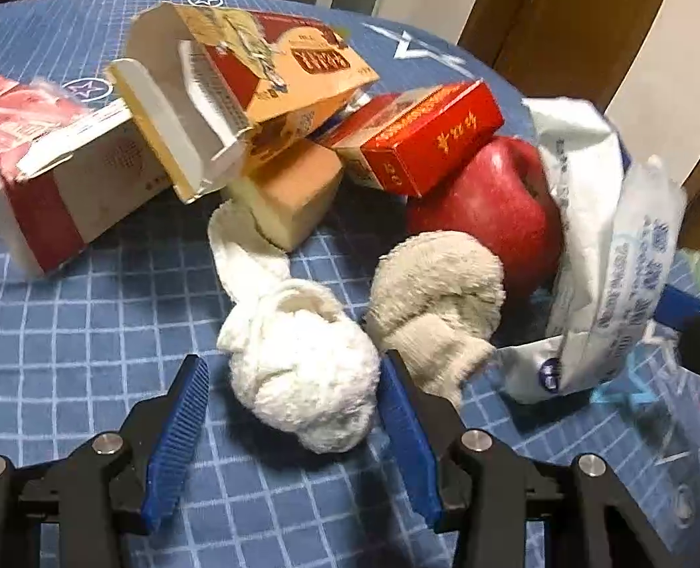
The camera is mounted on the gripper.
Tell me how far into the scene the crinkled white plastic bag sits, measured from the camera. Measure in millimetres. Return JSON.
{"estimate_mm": 126}
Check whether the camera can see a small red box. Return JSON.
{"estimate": true}
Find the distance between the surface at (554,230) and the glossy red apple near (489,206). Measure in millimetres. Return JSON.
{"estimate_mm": 31}
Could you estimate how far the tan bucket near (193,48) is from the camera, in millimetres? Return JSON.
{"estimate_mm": null}
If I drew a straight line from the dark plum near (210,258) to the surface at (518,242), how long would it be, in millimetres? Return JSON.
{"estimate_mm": null}
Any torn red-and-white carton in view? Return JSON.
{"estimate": true}
